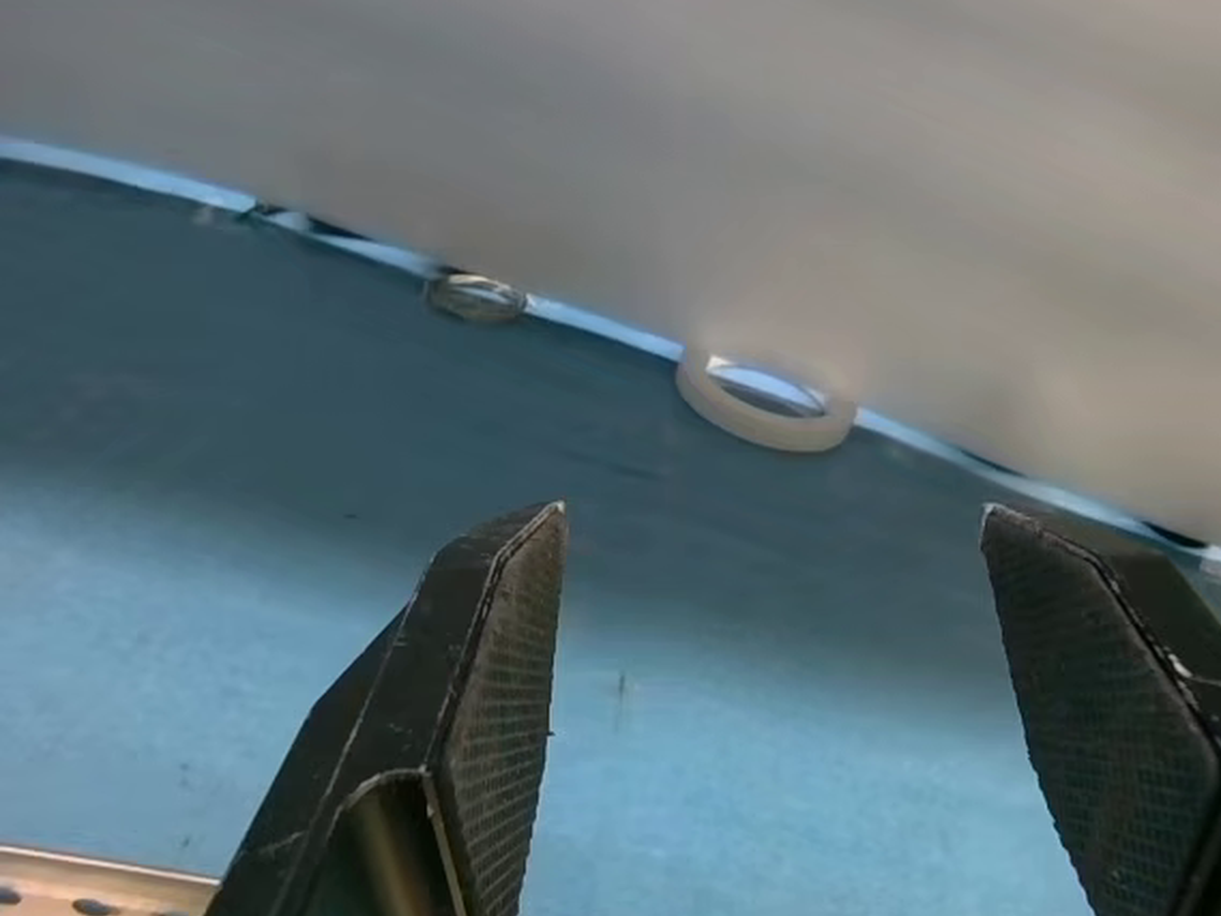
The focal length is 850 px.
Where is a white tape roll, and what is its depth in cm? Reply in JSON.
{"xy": [769, 430], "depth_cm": 42.4}
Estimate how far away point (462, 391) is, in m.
0.387
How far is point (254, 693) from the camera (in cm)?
22.3
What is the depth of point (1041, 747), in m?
0.088
